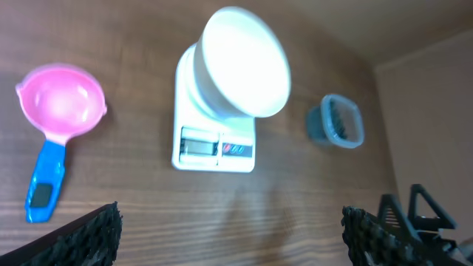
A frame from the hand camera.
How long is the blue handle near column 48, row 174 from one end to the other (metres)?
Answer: approximately 0.080 metres
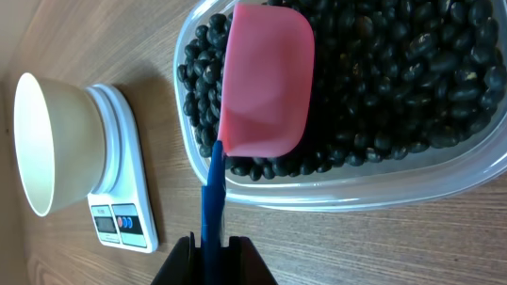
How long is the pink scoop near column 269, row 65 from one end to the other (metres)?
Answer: approximately 0.064 metres
